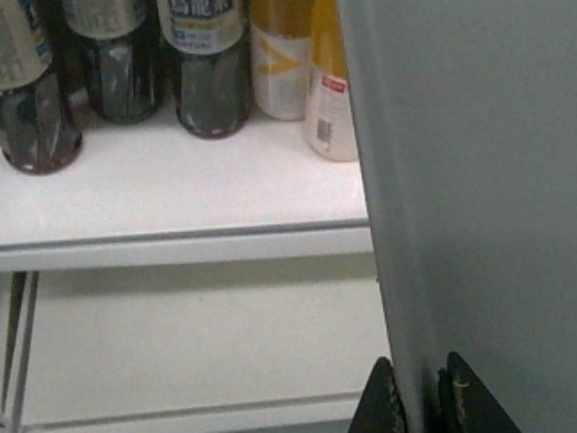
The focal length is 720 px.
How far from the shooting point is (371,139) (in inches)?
4.56

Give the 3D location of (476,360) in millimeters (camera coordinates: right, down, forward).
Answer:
(28, 21, 104)

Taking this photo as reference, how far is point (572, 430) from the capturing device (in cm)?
10.0

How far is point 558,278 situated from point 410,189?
28 mm

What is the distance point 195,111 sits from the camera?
0.610m

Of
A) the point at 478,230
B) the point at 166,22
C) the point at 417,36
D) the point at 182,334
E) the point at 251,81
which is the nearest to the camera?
the point at 478,230

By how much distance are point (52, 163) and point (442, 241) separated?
542 millimetres

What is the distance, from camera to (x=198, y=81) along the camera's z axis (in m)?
0.577

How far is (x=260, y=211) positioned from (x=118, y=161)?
0.432 feet

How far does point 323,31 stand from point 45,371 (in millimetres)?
503

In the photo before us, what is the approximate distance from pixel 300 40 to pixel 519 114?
0.443 m

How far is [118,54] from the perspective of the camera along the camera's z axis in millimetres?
580

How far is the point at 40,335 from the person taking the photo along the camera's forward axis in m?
0.823

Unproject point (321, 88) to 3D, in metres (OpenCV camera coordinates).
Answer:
(0.025, -0.099, 0.552)

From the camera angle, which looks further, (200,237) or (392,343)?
(200,237)

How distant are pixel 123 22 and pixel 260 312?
392 mm

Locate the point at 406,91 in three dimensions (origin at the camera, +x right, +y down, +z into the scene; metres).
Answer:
(0.022, -0.023, 0.133)

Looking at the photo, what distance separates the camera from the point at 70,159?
62.0 centimetres

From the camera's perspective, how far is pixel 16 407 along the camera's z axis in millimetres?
787

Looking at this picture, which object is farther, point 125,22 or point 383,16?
point 125,22

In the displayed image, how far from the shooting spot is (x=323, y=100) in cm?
56.1

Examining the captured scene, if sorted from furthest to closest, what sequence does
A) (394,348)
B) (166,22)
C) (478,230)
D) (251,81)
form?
(251,81) > (166,22) > (478,230) > (394,348)

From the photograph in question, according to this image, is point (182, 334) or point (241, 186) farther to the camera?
point (182, 334)
